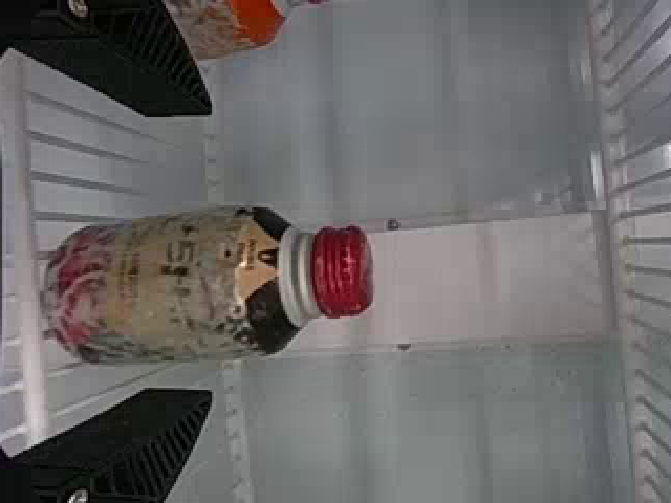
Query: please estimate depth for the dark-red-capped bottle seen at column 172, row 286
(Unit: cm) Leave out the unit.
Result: 18.0
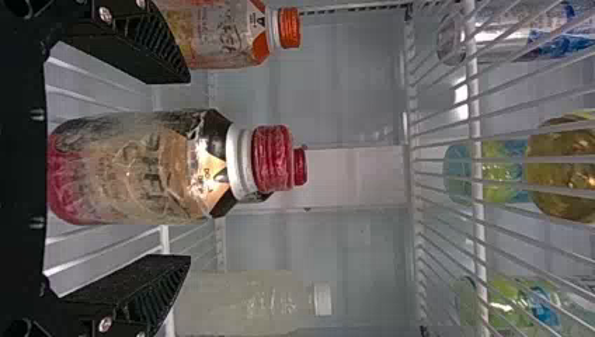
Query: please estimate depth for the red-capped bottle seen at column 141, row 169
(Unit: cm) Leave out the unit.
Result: 14.4
